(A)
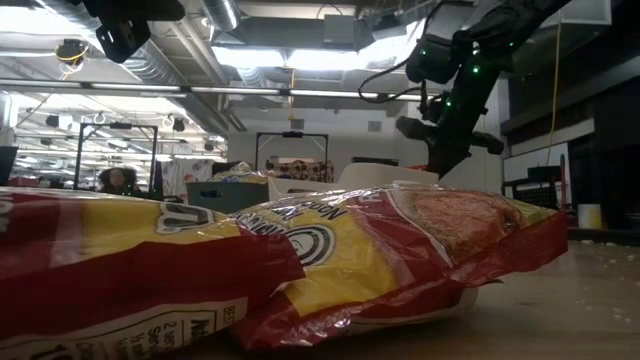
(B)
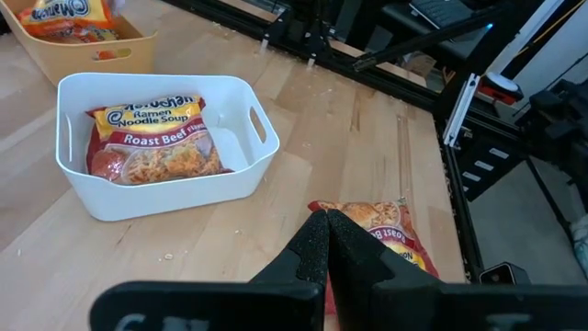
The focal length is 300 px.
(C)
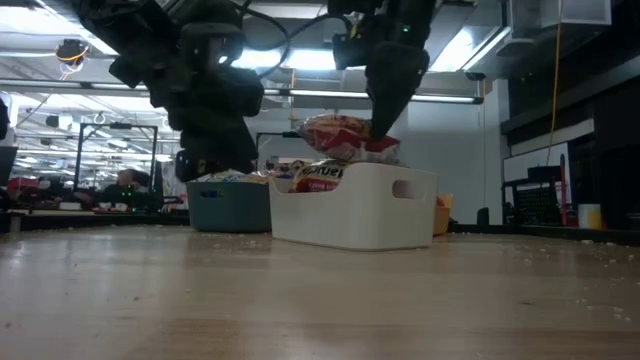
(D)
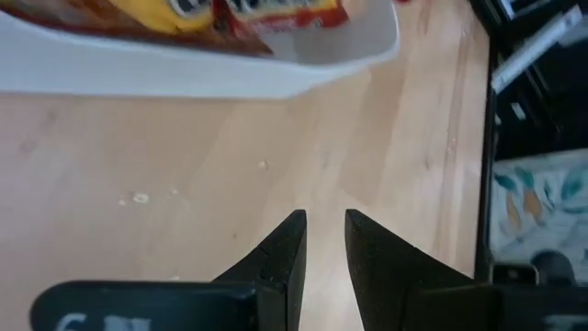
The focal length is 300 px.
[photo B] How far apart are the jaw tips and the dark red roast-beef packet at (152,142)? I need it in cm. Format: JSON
{"answer_cm": 25.2}

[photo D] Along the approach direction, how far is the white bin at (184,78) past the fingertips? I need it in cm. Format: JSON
{"answer_cm": 4.8}

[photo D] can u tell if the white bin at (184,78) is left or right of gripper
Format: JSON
{"answer": "left"}

